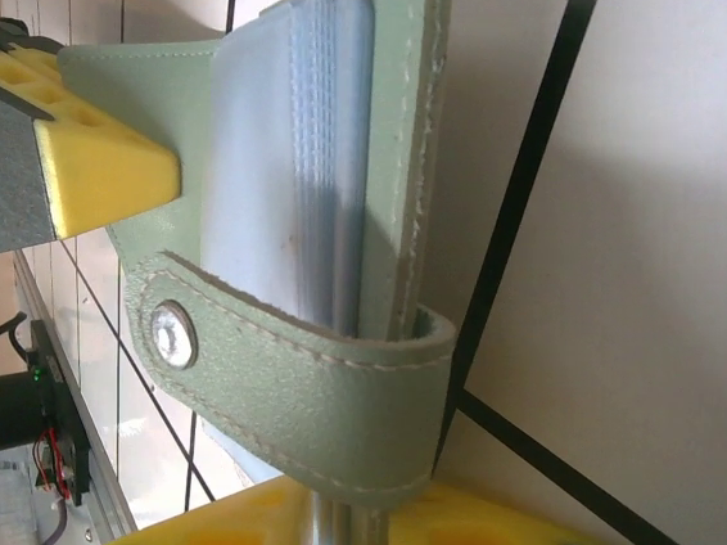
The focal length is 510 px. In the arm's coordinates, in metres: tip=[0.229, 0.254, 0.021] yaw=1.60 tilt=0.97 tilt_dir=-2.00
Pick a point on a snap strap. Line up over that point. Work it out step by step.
Snap strap: at (310, 381)
Going straight down, the gripper lands at: (344, 497)
Error right in the image ~ 0.024 m (as if seen from straight overhead; perspective puts the point's pixel left of the landing spot)
Error up in the image ~ 0.029 m
Image right, in the arm's axes = (cos(yaw), sin(yaw)) = (cos(1.60), sin(1.60)) = (-0.029, 1.000)
Image up, in the arm's axes = (-sin(yaw), cos(yaw)) = (-1.000, -0.029)
Move = error right * image right + error up * image up = 0.024 * (-0.029, 1.000) + 0.029 * (-1.000, -0.029) = (-0.030, 0.023) m
Goal = tip + move = (0.229, 0.254) + (-0.030, 0.023) = (0.199, 0.277) m
Distance to move = sqrt((-0.030)**2 + 0.023**2) = 0.038 m
Lined up already (within 0.02 m)? 0.038 >= 0.02, so no
